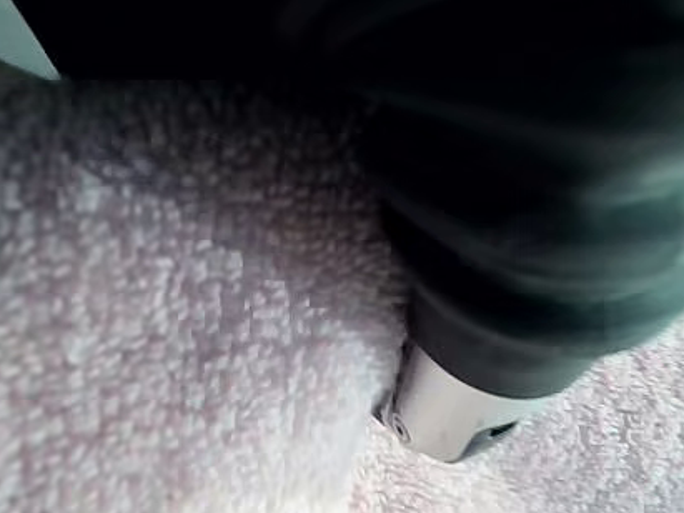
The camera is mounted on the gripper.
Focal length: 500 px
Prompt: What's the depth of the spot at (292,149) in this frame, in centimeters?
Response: Maybe 8.8 cm.

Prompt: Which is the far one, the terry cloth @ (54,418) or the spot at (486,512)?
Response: The spot at (486,512) is further away.

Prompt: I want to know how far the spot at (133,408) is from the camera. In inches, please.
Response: About 3.5 in.

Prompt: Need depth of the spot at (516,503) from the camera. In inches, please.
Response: Maybe 4.4 in.

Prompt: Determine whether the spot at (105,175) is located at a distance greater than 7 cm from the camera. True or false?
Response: true

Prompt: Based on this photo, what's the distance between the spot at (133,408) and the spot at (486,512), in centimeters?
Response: 7.8 cm or so.

